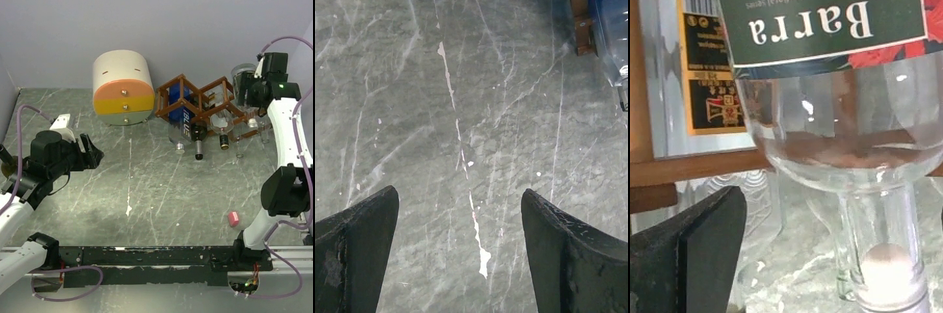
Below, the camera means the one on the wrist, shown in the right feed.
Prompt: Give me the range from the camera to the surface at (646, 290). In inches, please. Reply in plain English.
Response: About 3.5 in.

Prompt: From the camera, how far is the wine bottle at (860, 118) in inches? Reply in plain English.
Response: I'd estimate 5.5 in.

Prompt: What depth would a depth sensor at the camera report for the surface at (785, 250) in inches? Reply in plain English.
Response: I'd estimate 15.8 in.

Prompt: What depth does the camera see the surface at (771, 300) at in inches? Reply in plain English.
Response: Depth: 16.0 in.

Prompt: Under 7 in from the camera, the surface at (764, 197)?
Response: no

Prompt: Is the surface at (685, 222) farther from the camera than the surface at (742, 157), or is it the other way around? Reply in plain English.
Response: The farther one is the surface at (742, 157).

